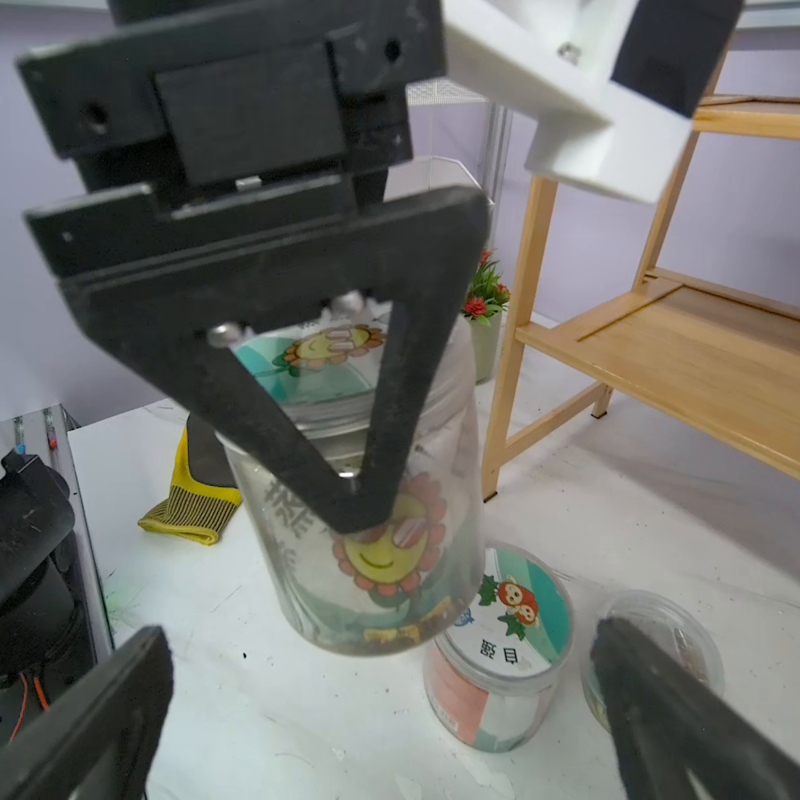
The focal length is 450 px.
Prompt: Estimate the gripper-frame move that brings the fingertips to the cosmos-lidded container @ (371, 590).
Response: Left by 0.003 m, then down by 0.020 m, then forward by 0.031 m.

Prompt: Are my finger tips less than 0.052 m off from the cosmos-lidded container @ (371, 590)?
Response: Yes.

